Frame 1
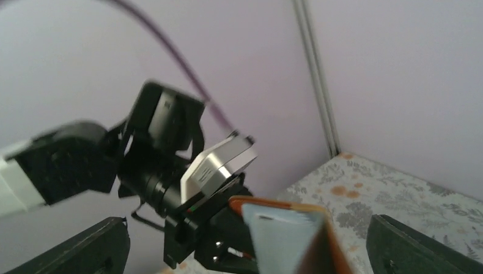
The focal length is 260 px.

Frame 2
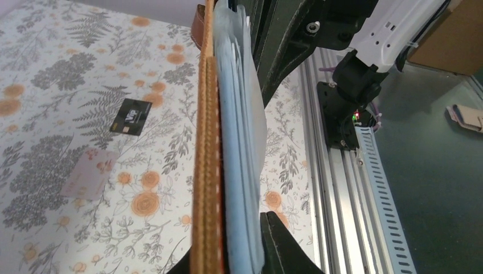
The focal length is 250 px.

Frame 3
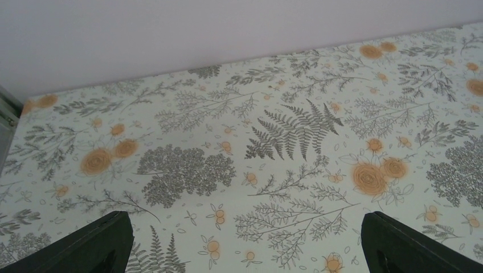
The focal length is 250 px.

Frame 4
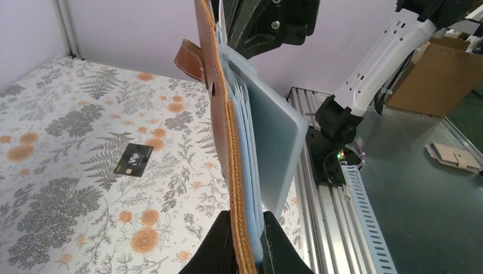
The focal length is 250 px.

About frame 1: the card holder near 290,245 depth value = 20 cm
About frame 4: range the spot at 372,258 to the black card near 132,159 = 49 cm
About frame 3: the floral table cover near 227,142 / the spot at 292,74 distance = 17 cm
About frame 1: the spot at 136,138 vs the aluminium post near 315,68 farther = The aluminium post near 315,68
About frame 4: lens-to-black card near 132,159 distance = 50 cm
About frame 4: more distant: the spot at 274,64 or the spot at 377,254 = The spot at 274,64
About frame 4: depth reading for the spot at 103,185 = 44 cm
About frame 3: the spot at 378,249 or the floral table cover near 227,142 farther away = The floral table cover near 227,142
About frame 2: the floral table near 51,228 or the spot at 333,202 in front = The floral table near 51,228
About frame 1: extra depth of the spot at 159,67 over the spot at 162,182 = 32 cm
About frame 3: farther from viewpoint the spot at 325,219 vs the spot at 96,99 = The spot at 96,99
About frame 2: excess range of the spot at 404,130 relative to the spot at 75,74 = 9 cm
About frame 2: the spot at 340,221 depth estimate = 41 cm
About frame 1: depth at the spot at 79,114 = 54 cm
